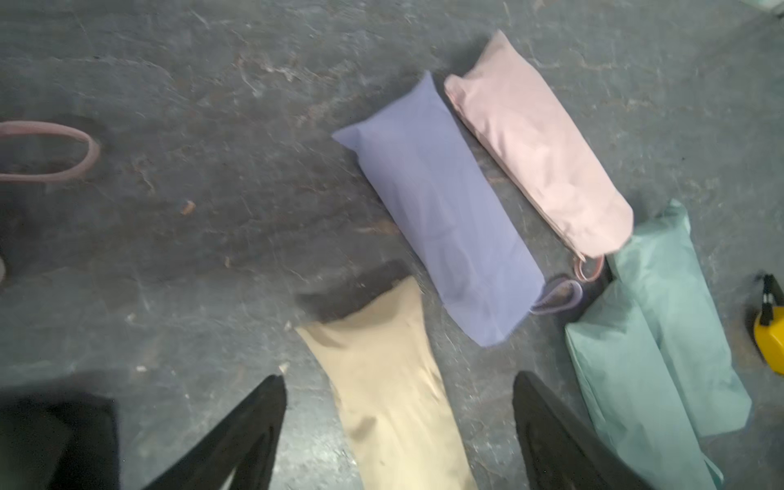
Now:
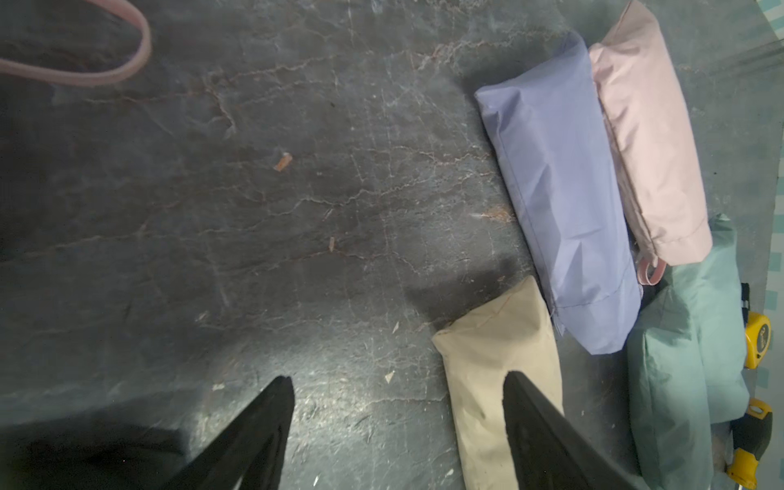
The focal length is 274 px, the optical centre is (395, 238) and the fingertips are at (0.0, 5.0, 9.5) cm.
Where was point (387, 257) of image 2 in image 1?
[276, 269]
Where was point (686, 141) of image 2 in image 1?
[567, 138]
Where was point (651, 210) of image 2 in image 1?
[548, 205]
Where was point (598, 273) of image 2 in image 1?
[461, 267]
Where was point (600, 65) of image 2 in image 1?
[456, 91]
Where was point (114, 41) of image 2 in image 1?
[79, 151]
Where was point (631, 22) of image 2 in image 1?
[489, 50]
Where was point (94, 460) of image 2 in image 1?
[55, 411]
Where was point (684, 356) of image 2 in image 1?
[619, 350]
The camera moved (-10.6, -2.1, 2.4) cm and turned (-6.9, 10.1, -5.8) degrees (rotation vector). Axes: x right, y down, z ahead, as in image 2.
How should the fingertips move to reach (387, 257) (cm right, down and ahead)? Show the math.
Same point in image 1: (276, 269)
Lens distortion: small
Without the rotation = (276, 269) rotated by (6.9, -10.1, 5.8) degrees = (213, 221)
Parallax in x = 213 - 387 = -174 px
Pixels from centre = 213 - 395 = -182 px
Depth = (focal length * move right - pixels from centre * move ahead) / parallax = (274 * (-10.6) - (-182) * 2.4) / (-174) = (-2904.4 - (-436.8)) / (-174) = -2467.6 / (-174) = 14.2 cm
Right of the camera = (x - centre x) * depth / focal length = (387 - 395) * 14.2 / 274 = -0.4 cm
Down from the camera = (y - centre y) * depth / focal length = (257 - 238) * 14.2 / 274 = 1.0 cm
Offset = (right, down, depth) - fingertips = (-0.4, 1.0, 14.2) - (0.0, 5.0, 9.5) = (-0.4, -4.0, 4.7) cm
Is that point where the fingertips would close? no
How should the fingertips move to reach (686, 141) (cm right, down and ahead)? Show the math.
Same point in image 1: (567, 138)
Lens distortion: small
Without the rotation = (567, 138) rotated by (6.9, -10.1, 5.8) degrees = (522, 125)
Parallax in x = 522 - 686 = -164 px
Pixels from centre = 522 - 395 = 127 px
Depth = (focal length * move right - pixels from centre * move ahead) / parallax = (274 * (-10.6) - 127 * 2.4) / (-164) = (-2904.4 - 304.8) / (-164) = -3209.2 / (-164) = 19.6 cm
Right of the camera ≈ 20.9 cm
Down from the camera ≈ -6.4 cm
Offset = (right, down, depth) - fingertips = (20.9, -6.4, 19.6) - (0.0, 5.0, 9.5) = (20.9, -11.4, 10.1) cm
Is that point where the fingertips would close? no
